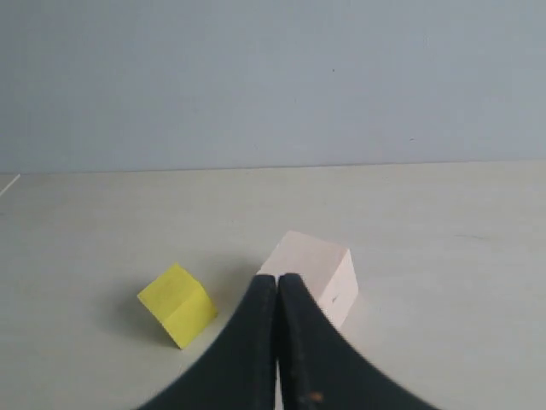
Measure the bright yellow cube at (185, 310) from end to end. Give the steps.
Real size ≈ 8.2 cm
Opposite edges: (158, 278), (201, 329)
Size in the image = sqrt((201 - 158)^2 + (329 - 278)^2) = 67 px
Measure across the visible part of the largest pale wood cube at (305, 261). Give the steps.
Real size ≈ 11.0 cm
Opposite edges: (278, 243), (356, 297)
Size in the image = sqrt((356 - 278)^2 + (297 - 243)^2) = 95 px
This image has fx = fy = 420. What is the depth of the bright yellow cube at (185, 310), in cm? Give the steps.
Depth = focal length * real size / size in the image = 420 * 8.2 / 67 = 51.4 cm
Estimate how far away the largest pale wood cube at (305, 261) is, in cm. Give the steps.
Depth = focal length * real size / size in the image = 420 * 11.0 / 95 = 48.6 cm
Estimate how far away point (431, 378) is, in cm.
41.0
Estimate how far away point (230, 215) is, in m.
0.664
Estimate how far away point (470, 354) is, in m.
0.417
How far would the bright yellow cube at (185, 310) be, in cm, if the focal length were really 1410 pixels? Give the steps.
Depth = focal length * real size / size in the image = 1410 * 8.2 / 67 = 172.6 cm
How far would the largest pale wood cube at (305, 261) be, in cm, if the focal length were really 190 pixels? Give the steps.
Depth = focal length * real size / size in the image = 190 * 11.0 / 95 = 22.0 cm
